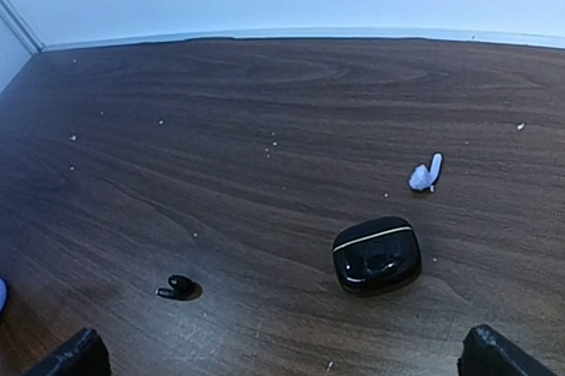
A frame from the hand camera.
[request] For the black charging case at (x=377, y=254) and the lilac-white earbud at (x=425, y=173), which is closer to the gripper's fingertips?
[reply] the black charging case
[request] In terms of the image's left and right, which way does the black earbud at (x=175, y=288) go to reach the lilac-white earbud at (x=425, y=173)?
[reply] right
[request] To land on the lilac-white earbud at (x=425, y=173), should the black earbud at (x=175, y=288) move up or down on screen?
[reply] up
[request] After a forward step of 7 centimetres, would the gripper's fingertips sit beyond the black earbud at (x=175, y=288)? Write 1 for yes and 0 for no.
[reply] 0
